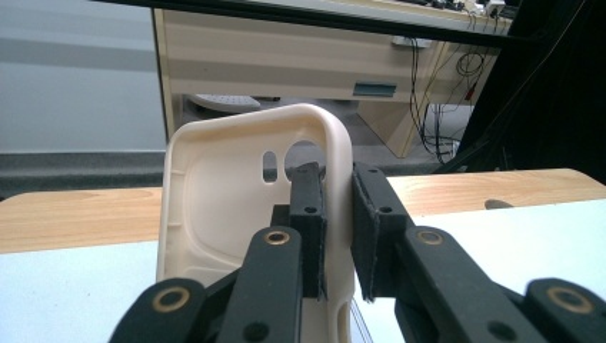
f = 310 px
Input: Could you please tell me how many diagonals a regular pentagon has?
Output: A regular pentagon has five diagonals.
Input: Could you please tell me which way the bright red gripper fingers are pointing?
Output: The fingers are black, not red; they point upward, away from the camera.
Input: Could you estimate how far the point at column 13, row 87 is from the camera? No need to be exact. Tell me briefly.
Output: Its depth is about 1.04 meters.
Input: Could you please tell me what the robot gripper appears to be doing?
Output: Gripping a phone case.
Input: Need depth of the cream phone case at pixel column 227, row 186 from the camera. No need to be exact. Tell me briefly.
Output: It's 0.17 meters away.
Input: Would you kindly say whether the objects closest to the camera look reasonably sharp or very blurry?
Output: Reasonably sharp.
